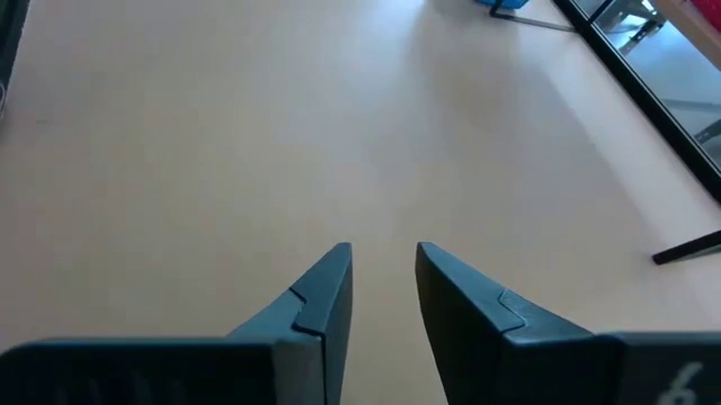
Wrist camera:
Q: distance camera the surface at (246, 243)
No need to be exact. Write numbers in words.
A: nine inches
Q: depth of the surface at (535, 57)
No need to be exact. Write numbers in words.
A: twenty inches
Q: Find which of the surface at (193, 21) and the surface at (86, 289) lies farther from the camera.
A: the surface at (193, 21)
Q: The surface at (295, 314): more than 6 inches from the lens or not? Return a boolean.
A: false
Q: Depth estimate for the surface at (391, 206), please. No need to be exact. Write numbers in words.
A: eleven inches
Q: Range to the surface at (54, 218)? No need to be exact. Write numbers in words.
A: eight inches
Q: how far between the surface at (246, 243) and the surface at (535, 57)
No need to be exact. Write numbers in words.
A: nineteen inches
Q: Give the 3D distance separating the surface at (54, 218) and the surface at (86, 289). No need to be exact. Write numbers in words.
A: two inches
